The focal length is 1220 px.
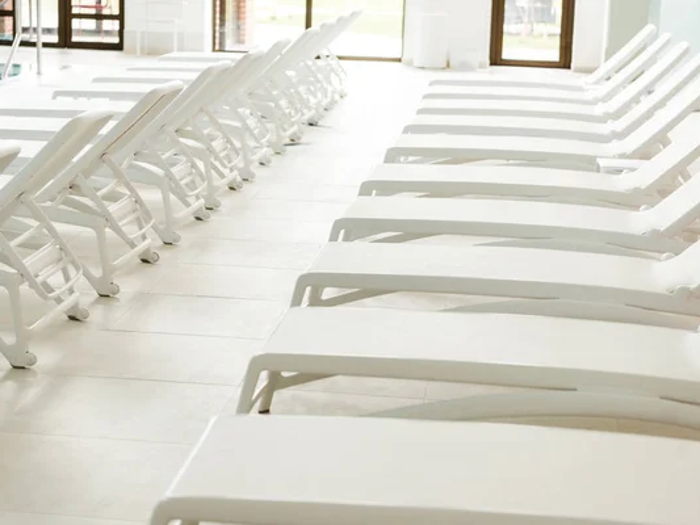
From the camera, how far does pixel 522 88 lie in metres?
8.17

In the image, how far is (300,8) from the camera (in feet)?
52.2

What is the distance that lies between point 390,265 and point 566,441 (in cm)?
128

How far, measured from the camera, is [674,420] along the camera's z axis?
2.41m

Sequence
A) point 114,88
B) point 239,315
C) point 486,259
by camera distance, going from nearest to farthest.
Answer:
point 486,259, point 239,315, point 114,88

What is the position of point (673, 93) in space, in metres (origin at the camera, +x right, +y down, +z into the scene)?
(1.58, -0.83, 6.02)

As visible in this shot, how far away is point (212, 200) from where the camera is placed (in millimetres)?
6090

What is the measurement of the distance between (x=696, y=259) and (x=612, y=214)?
91 cm

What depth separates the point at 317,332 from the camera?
2681mm

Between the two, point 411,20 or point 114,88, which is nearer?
point 114,88

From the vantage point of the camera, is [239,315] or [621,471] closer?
[621,471]

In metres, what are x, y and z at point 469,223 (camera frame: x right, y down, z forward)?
(0.38, -0.12, 3.86)

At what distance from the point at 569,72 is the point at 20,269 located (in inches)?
457

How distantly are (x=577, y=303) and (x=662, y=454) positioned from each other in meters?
1.08

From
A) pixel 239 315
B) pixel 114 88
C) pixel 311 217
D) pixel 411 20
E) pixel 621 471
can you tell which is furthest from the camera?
pixel 411 20

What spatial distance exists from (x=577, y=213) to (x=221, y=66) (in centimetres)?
211

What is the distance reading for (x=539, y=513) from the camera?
1.78 m

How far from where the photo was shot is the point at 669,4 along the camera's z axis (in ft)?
34.5

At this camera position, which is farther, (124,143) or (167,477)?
(124,143)

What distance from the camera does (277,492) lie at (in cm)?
183

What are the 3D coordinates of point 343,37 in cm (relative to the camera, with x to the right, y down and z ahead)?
(-9, -293, 1591)

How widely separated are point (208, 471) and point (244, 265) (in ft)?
10.4

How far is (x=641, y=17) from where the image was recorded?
1194cm
